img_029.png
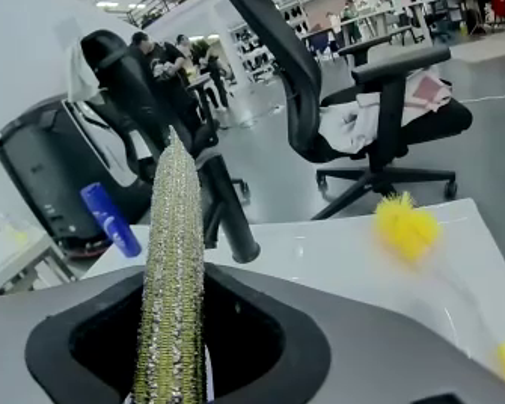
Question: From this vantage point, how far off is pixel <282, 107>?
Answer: roughly 2677 mm

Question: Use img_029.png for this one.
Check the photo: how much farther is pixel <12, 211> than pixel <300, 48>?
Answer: roughly 387 mm

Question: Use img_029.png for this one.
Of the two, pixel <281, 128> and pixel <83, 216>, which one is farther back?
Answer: pixel <281, 128>

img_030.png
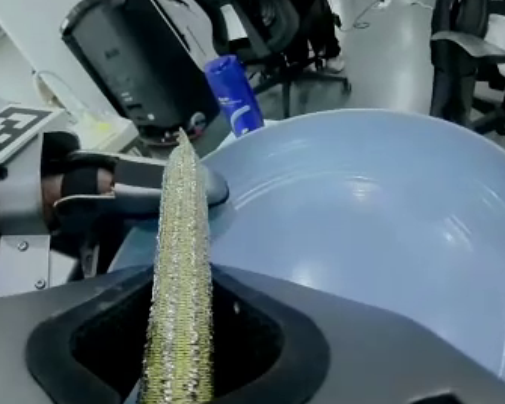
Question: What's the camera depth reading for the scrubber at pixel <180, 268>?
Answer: roughly 83 mm

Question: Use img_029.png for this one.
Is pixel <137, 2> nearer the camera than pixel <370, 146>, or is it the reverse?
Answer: pixel <370, 146>

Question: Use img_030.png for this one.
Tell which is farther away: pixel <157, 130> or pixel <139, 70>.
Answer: pixel <157, 130>

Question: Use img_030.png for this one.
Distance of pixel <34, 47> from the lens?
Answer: roughly 751 mm

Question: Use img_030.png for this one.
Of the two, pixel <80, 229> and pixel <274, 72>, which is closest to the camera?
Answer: pixel <80, 229>

